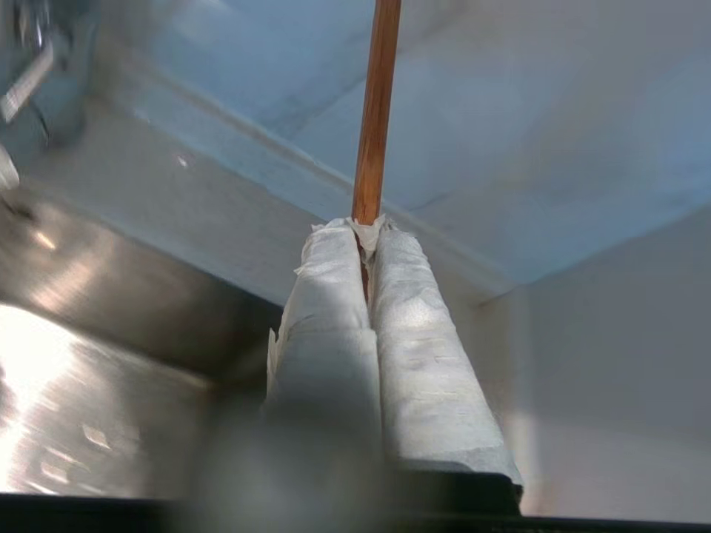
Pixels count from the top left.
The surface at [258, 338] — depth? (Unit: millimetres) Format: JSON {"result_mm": 453}
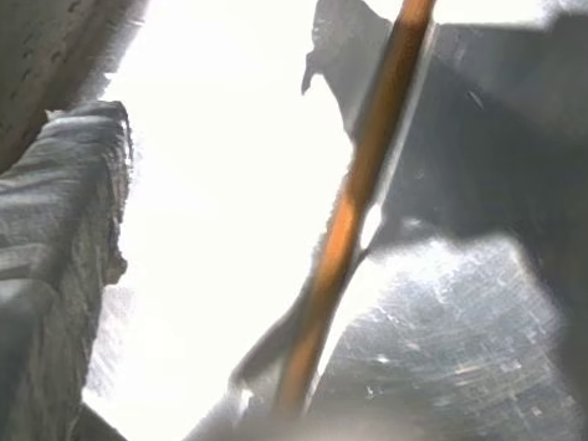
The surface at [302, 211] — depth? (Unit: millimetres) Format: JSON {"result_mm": 251}
